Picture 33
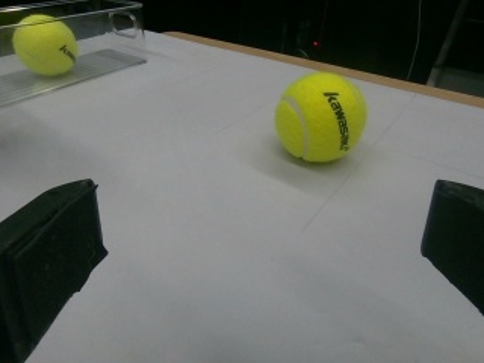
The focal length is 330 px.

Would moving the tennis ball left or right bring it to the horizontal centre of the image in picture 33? left
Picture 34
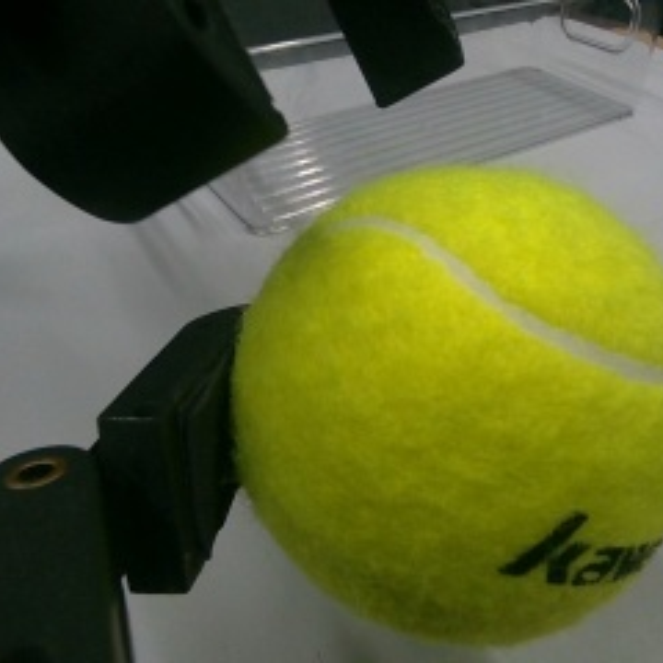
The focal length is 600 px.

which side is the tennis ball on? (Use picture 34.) right
